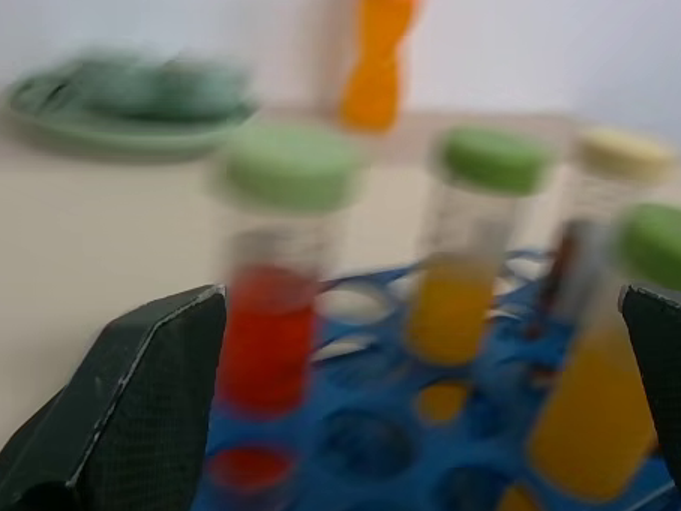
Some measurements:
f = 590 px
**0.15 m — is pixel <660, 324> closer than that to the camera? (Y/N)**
Y

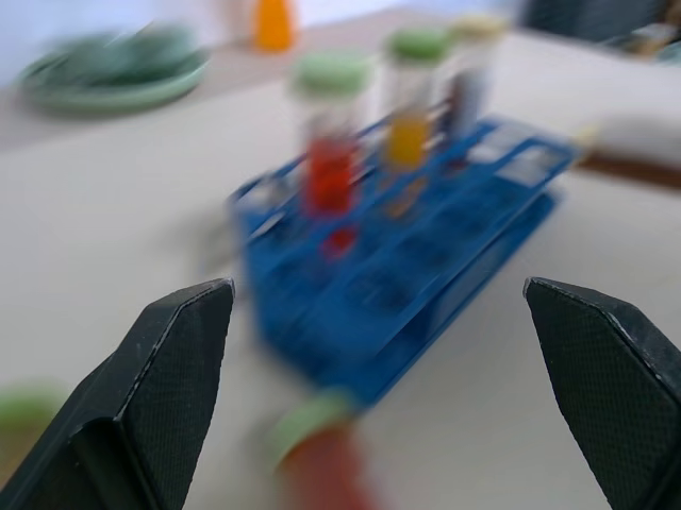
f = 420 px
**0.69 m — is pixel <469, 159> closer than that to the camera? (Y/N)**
Y

